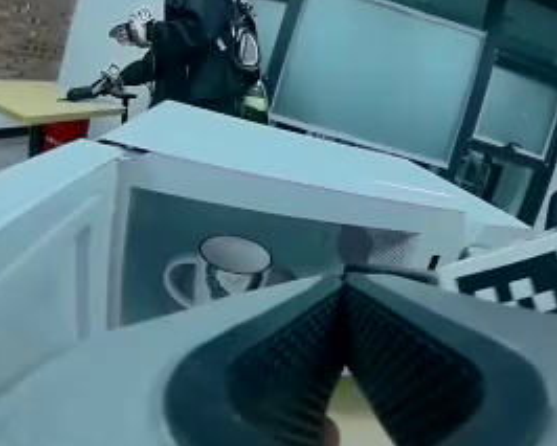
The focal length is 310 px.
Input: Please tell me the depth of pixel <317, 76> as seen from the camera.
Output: about 90.7 inches
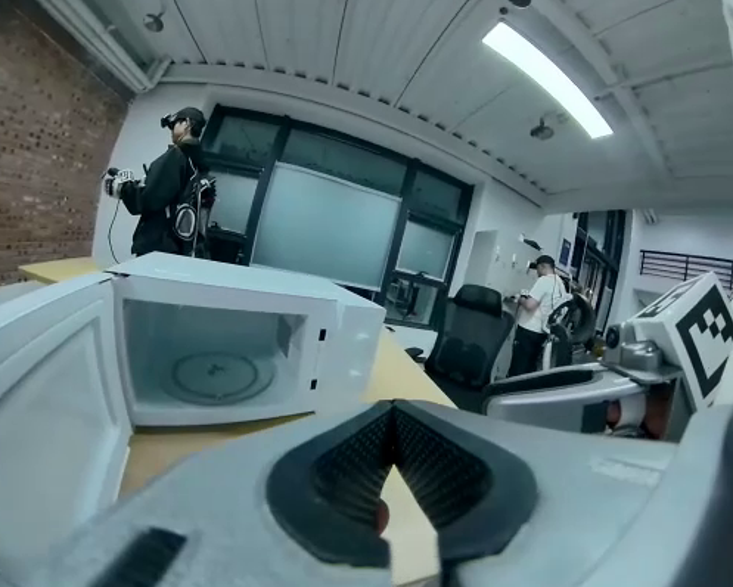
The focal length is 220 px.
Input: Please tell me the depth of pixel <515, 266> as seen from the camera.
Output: about 92.5 inches
